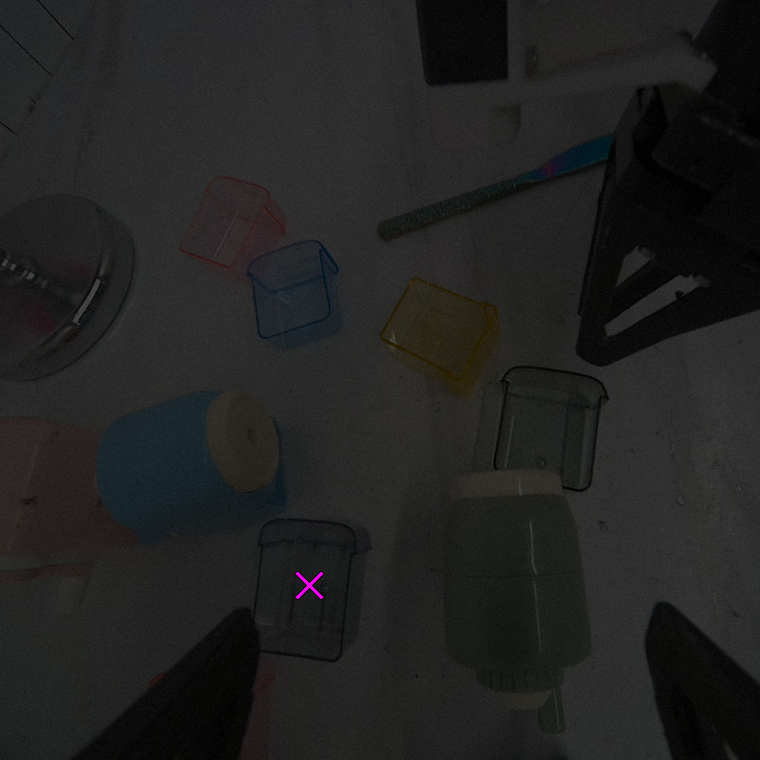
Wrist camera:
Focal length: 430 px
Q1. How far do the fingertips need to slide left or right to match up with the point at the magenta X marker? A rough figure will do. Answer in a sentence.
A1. Lining my fingers up with the point at the magenta X marker takes a sideways move of 0.07 metres left.

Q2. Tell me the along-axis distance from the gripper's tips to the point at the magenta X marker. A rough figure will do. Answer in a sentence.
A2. Moving straight along its axis, the tool tip reaches the level of the point at the magenta X marker after 0.11 metres.

